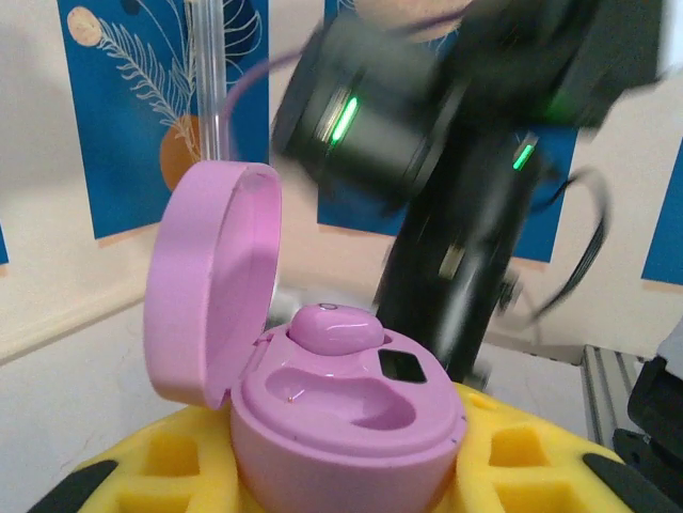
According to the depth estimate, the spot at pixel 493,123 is 17.9 centimetres from the camera.
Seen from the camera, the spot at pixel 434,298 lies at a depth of 18.3 centimetres.
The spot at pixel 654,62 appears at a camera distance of 16.0 centimetres.
